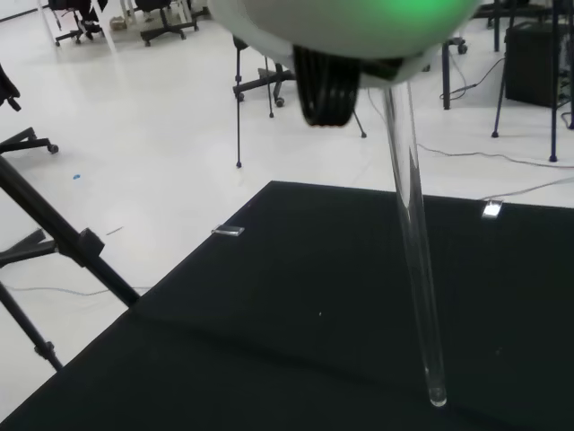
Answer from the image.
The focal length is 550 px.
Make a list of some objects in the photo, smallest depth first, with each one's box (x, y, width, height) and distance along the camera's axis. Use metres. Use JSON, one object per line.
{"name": "black box", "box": [506, 22, 64, 85], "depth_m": 2.703}
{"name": "black tripod", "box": [233, 37, 135, 131], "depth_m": 3.609}

